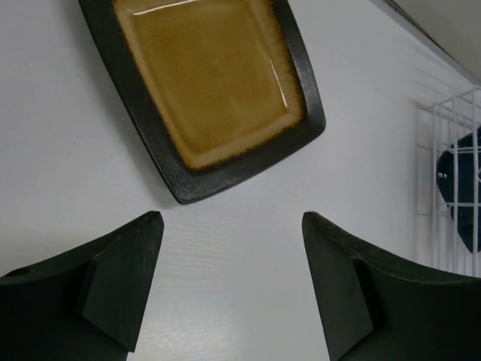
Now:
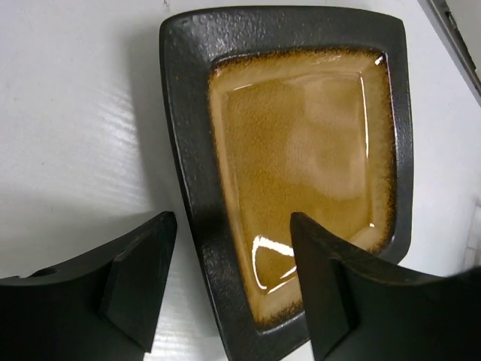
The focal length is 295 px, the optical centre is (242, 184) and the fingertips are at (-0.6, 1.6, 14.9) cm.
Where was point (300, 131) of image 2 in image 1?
[200, 40]
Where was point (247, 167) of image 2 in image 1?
[161, 64]
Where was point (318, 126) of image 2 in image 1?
[216, 36]
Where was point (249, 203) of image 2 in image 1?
[168, 89]
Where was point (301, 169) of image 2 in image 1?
[209, 67]
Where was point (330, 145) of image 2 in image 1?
[231, 50]
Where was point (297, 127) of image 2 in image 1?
[197, 37]
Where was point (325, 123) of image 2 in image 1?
[223, 34]
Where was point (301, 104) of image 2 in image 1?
[197, 21]
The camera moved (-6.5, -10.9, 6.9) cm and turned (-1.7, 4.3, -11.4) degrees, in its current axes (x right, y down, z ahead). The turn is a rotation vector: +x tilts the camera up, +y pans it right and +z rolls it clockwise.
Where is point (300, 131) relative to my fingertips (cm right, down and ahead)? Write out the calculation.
Match in image 1: (200, 40)
Lens distortion: small
Corrected for the turn = (200, 40) rotated by (1.7, -4.3, 11.4) degrees = (208, 20)
Disparity in y = 20 - 131 = -111 px
Pixels from centre = 20 - 184 = -164 px
Depth = (focal length * move down - pixels from centre * move ahead) / disparity = (295 * (-10.9) - (-164) * 6.9) / (-111) = (-3215.5 - (-1131.6)) / (-111) = -2083.9 / (-111) = 18.8 cm
Right of the camera = (x - centre x) * depth / focal length = (300 - 242) * 18.8 / 295 = 3.7 cm
Down from the camera = (y - centre y) * depth / focal length = (131 - 184) * 18.8 / 295 = -3.4 cm
Offset = (right, down, depth) - fingertips = (3.7, -3.4, 18.8) - (-0.6, 1.6, 14.9) = (4.3, -5.0, 3.9) cm
Between the fingers? no
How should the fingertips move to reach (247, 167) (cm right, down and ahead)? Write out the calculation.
Match in image 1: (161, 64)
Lens distortion: small
Corrected for the turn = (161, 64) rotated by (1.7, -4.3, 11.4) degrees = (163, 35)
Disparity in y = 35 - 167 = -132 px
Pixels from centre = 35 - 184 = -149 px
Depth = (focal length * move down - pixels from centre * move ahead) / disparity = (295 * (-10.9) - (-149) * 6.9) / (-132) = (-3215.5 - (-1028.1)) / (-132) = -2187.4 / (-132) = 16.6 cm
Right of the camera = (x - centre x) * depth / focal length = (247 - 242) * 16.6 / 295 = 0.3 cm
Down from the camera = (y - centre y) * depth / focal length = (167 - 184) * 16.6 / 295 = -1.0 cm
Offset = (right, down, depth) - fingertips = (0.3, -1.0, 16.6) - (-0.6, 1.6, 14.9) = (0.9, -2.6, 1.7) cm
Between the fingers? no
